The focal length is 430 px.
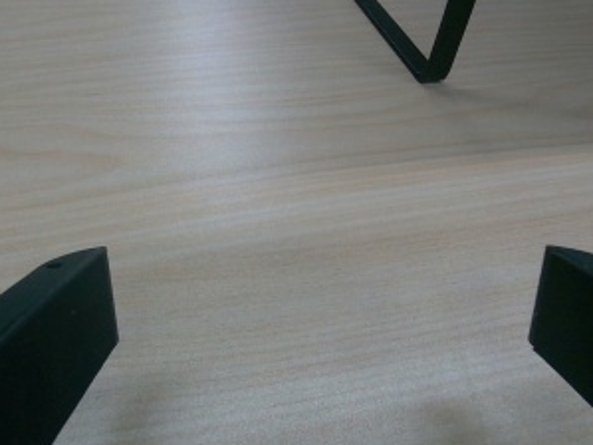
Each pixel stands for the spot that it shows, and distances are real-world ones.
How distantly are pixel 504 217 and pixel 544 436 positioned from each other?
80 mm

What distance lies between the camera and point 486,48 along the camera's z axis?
0.260 m

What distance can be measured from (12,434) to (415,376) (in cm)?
9.8

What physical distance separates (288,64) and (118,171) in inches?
4.42

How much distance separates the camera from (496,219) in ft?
0.544

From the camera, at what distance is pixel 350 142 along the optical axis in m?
0.191

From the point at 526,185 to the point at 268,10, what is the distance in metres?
0.190

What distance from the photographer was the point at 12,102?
0.193m

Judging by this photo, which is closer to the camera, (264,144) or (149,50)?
(264,144)

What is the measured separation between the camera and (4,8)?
25.3 cm

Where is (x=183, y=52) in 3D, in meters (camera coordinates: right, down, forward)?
(-0.061, -0.092, 0.233)

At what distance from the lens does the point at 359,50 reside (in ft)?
0.814

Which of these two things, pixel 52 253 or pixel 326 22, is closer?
pixel 52 253

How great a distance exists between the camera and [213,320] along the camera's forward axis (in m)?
0.129

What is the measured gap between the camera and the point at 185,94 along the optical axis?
0.206m

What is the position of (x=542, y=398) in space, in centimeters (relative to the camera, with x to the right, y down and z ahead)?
(6.8, 4.9, 12.0)

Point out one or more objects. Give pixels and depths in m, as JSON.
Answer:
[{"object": "black table leg", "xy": [433, 70], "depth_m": 0.224}]

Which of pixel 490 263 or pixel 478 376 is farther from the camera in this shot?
pixel 490 263
